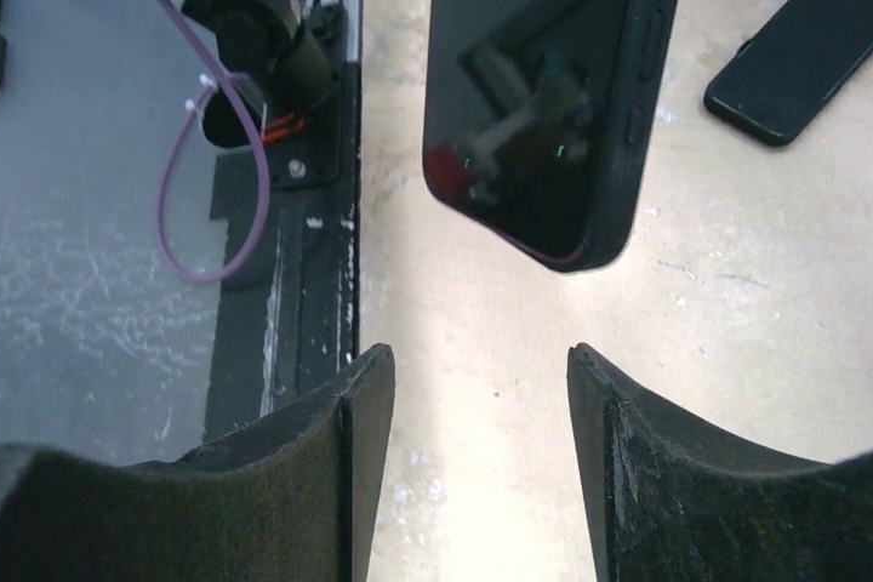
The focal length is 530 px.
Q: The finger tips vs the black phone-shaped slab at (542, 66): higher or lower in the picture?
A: lower
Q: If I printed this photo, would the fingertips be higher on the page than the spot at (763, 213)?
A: no
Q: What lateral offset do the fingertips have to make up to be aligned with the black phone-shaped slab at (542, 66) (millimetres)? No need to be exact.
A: 14 right
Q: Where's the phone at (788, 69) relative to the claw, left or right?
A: right
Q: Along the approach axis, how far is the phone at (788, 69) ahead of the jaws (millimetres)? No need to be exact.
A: 297
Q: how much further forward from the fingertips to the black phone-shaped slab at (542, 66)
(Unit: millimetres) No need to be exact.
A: 31
